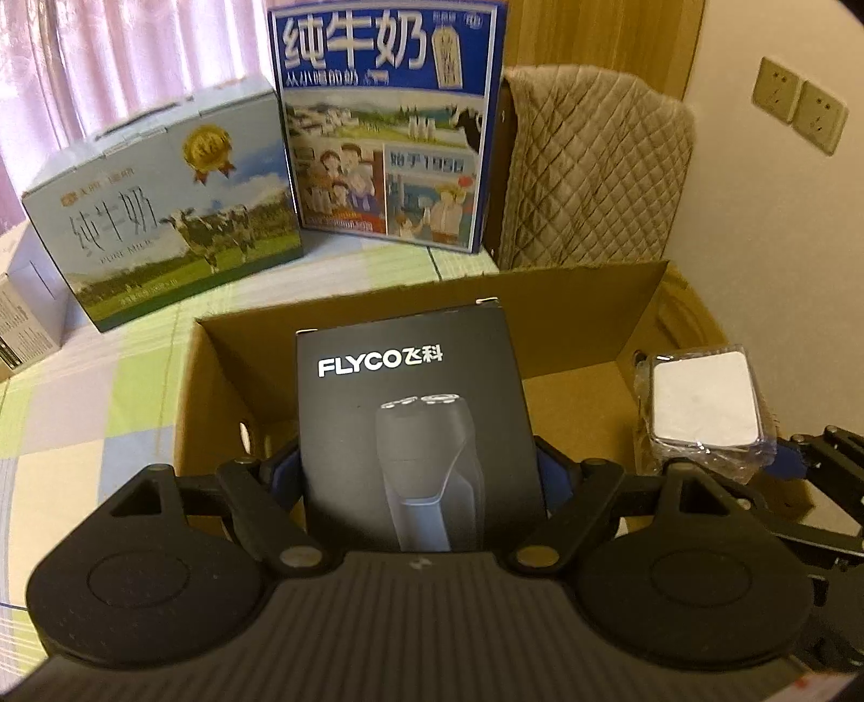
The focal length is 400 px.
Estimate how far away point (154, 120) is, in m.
0.276
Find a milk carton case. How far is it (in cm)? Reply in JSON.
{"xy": [175, 203], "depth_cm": 32.0}
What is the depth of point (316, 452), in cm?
12.4
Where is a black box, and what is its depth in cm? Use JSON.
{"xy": [418, 447], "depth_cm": 12.3}
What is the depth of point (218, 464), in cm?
20.2
